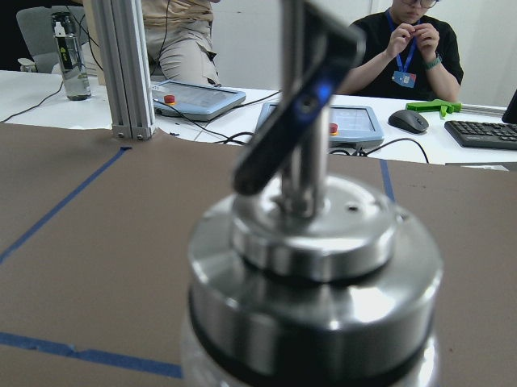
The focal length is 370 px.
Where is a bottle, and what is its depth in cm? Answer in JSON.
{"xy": [76, 82], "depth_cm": 109.8}
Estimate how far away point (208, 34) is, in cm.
164.2
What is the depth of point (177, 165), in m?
0.551
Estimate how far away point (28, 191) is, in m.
0.478
